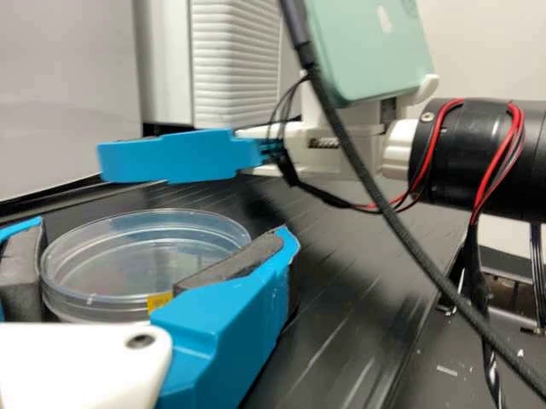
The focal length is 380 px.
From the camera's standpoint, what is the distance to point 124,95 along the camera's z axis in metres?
0.387

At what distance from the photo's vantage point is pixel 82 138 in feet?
1.167

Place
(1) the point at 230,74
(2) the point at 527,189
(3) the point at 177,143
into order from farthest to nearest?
(1) the point at 230,74 → (3) the point at 177,143 → (2) the point at 527,189

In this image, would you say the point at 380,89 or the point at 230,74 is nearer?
the point at 380,89

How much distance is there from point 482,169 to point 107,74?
0.331 m

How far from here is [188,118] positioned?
1.370ft

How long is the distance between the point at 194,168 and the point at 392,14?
153 millimetres

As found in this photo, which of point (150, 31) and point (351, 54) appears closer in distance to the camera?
point (351, 54)

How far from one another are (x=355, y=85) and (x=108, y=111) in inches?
11.19

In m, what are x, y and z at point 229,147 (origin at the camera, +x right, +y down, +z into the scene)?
(-0.027, -0.036, 0.261)

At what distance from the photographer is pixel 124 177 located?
0.894 ft

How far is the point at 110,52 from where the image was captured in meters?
0.364

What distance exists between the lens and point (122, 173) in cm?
27.2

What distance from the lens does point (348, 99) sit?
165mm

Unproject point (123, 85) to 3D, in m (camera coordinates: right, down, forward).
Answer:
(-0.146, -0.115, 0.384)

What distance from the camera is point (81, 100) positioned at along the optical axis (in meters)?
0.347

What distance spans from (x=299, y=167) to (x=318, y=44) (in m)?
0.104

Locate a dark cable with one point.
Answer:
[386, 211]
